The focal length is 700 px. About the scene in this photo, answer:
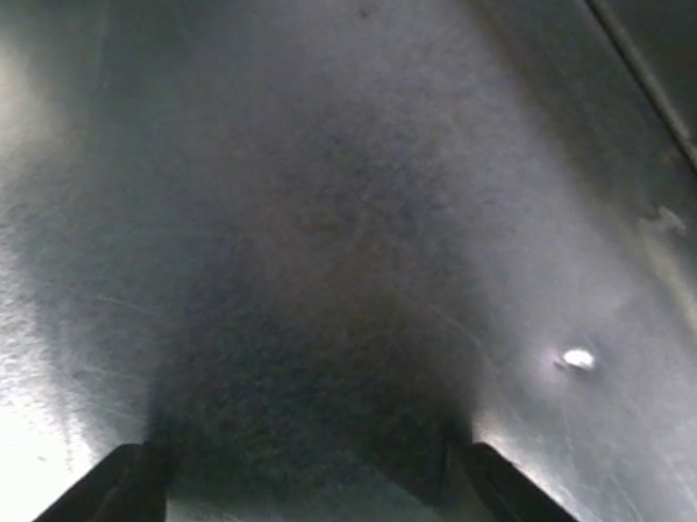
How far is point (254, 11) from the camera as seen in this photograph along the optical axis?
0.307 ft

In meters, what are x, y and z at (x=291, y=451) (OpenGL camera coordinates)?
(-0.008, -0.027, -0.101)

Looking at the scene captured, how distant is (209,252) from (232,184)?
0.010m

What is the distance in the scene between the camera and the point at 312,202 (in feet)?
0.318

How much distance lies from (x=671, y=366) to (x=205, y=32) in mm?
80

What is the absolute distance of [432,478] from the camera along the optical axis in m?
0.102

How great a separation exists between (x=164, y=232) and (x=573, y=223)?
57 mm

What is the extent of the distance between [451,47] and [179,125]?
3.9 cm

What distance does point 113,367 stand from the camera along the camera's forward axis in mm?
99

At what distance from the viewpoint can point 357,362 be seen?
0.100 m

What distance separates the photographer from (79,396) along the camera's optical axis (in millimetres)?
99

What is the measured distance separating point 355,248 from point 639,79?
0.044 metres

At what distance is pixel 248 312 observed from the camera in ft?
0.323

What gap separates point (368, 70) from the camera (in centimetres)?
9.5

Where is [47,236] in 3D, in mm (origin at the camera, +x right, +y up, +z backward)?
(-43, 4, -96)

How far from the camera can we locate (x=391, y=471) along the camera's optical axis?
0.102 m

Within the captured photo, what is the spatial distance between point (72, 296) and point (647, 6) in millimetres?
87

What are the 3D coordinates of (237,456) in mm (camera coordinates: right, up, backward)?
(-16, -28, -100)
